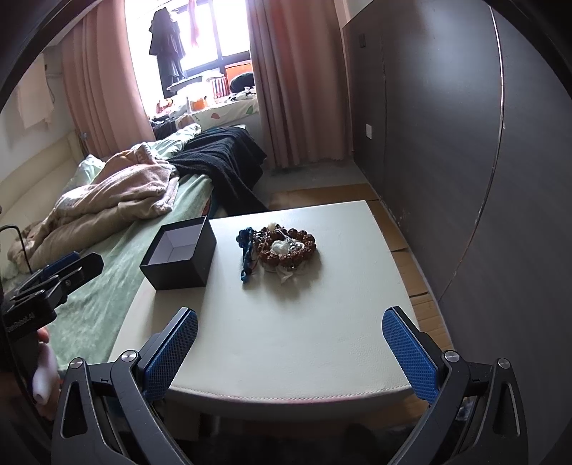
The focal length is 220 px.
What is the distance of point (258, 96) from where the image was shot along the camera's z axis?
4.183 feet

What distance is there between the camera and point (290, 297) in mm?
287

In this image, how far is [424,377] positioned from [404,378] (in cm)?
16.0

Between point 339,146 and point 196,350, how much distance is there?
1669 mm

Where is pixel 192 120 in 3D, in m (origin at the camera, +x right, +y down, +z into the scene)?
(-0.789, -1.033, 1.474)

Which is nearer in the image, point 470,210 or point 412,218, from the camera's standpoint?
point 470,210

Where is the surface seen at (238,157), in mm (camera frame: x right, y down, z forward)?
(-276, -486, 1122)

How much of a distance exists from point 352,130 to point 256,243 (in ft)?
5.146

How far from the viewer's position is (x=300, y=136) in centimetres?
152.8

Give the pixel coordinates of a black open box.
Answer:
[181,254]

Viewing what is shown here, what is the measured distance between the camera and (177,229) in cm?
38.0

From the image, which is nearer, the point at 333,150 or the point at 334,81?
the point at 334,81

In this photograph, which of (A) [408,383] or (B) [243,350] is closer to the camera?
(A) [408,383]

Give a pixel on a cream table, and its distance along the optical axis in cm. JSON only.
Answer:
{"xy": [286, 322], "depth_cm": 25.9}

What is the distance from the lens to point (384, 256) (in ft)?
1.012

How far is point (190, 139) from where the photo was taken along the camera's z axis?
118.2cm

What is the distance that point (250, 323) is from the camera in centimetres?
26.4

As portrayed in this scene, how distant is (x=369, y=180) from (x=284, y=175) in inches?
25.58

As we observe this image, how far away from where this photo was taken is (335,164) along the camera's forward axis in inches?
66.55
